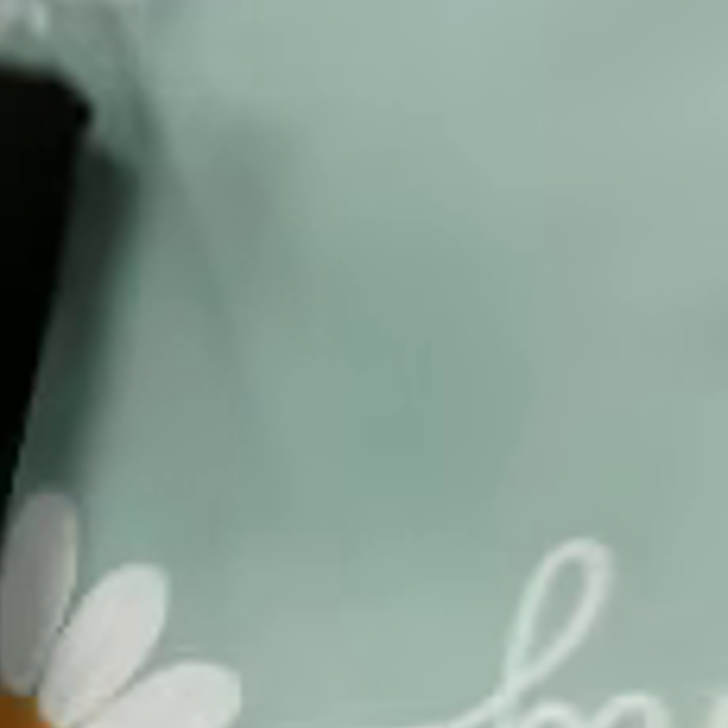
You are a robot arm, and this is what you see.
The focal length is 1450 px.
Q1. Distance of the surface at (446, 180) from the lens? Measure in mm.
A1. Around 201 mm.

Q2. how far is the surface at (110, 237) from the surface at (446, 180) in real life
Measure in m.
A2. Best guess: 0.056 m.

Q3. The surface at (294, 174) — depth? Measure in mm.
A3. Approximately 211 mm.

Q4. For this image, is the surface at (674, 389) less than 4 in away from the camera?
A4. no

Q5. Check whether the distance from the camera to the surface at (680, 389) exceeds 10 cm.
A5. yes

